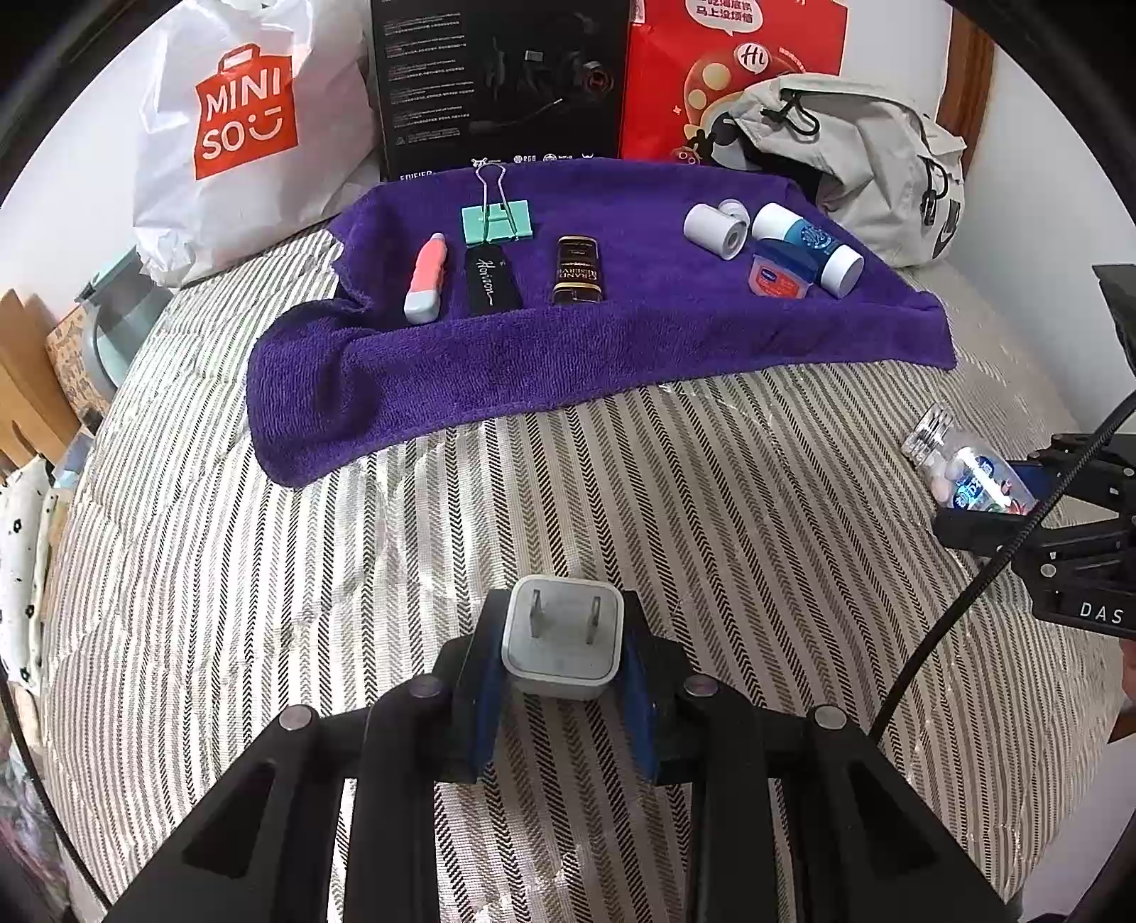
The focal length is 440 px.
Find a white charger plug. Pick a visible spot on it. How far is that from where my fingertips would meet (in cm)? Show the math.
Where the fingertips would meet: at (561, 606), depth ≈ 13.1 cm
White charger plug: at (561, 645), depth ≈ 9.7 cm
Ahead = object depth - fingertip depth = 9.7 - 13.1 = -3.4 cm
Right of the fingertips ≈ 0.0 cm
Down from the fingertips ≈ 0.1 cm
Total distance = √(ahead² + right² + down²) = √((-3.4)² + 0.0² + 0.1²) = 3.4 cm
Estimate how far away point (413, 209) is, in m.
0.240
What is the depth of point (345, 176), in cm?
25.9
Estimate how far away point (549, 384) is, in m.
0.160
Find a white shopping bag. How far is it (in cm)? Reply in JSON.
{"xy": [254, 187], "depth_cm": 20.5}
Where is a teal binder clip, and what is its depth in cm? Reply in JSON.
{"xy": [506, 219], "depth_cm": 23.0}
